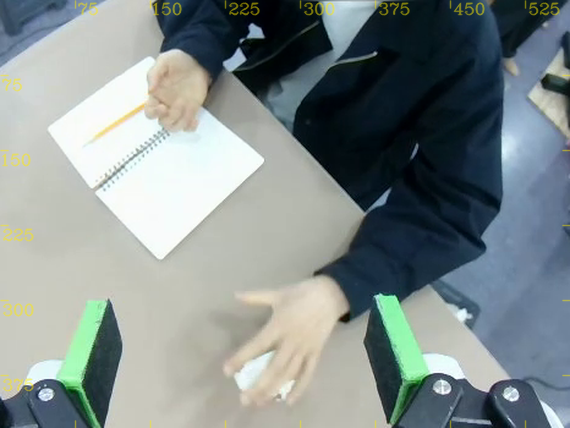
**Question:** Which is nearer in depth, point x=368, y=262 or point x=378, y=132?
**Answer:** point x=368, y=262

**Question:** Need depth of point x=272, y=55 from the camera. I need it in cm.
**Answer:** around 74.0 cm

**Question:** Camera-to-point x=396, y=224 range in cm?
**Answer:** around 56.5 cm

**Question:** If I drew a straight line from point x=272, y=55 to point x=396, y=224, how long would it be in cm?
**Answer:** around 37.7 cm

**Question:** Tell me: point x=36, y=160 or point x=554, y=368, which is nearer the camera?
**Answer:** point x=36, y=160

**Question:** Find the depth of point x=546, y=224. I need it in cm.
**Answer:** around 169.6 cm

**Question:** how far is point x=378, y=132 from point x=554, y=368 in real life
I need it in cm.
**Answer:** around 146.2 cm

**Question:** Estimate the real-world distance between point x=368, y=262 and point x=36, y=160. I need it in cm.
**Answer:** around 51.0 cm

